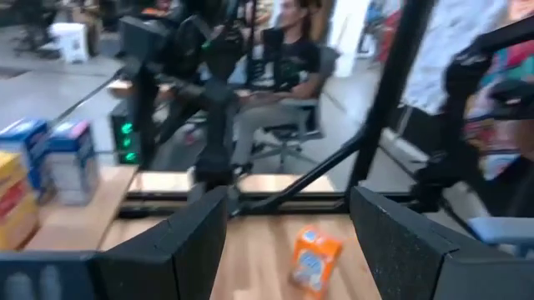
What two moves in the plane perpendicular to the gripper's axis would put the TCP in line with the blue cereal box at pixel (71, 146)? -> left by 12.0 inches, then down by 2.8 inches
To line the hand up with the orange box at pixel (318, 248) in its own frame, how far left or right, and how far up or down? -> right by 2.9 inches, then down by 10.1 inches
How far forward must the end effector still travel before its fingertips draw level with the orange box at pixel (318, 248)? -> 11.1 inches
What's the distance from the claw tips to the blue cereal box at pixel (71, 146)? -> 16.5 inches
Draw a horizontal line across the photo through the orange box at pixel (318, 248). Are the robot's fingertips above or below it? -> above
